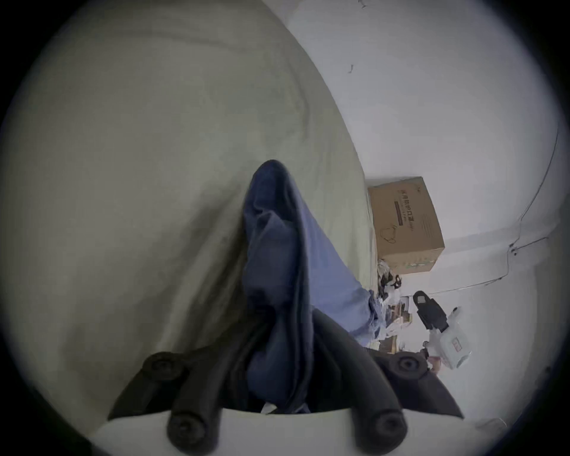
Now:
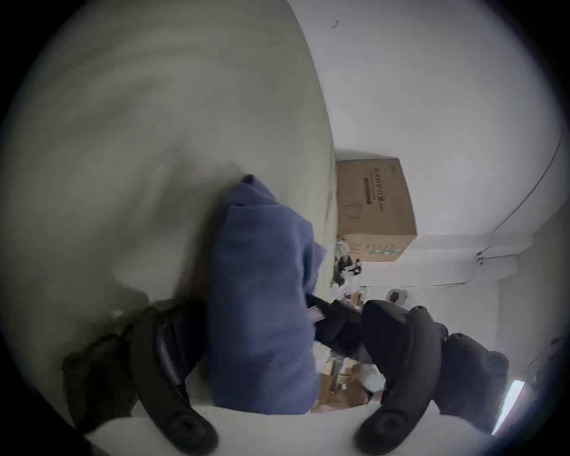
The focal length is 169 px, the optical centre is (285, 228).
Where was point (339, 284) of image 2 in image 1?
[383, 298]
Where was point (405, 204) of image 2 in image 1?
[431, 220]
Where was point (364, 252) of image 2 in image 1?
[402, 267]
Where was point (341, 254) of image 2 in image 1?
[383, 272]
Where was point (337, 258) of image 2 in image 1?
[379, 276]
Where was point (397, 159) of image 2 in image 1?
[421, 178]
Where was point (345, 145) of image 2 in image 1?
[374, 174]
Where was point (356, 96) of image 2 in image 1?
[377, 132]
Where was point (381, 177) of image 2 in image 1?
[409, 197]
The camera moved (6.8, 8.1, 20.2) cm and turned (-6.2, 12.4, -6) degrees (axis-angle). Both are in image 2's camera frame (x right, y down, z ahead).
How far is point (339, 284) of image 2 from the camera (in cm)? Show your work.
Same point in image 1: (383, 298)
Lens distortion: too large to triangulate
Depth ≈ 85.6 cm
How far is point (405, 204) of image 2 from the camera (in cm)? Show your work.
Same point in image 1: (431, 220)
Lens distortion: too large to triangulate
Depth ≈ 85.7 cm
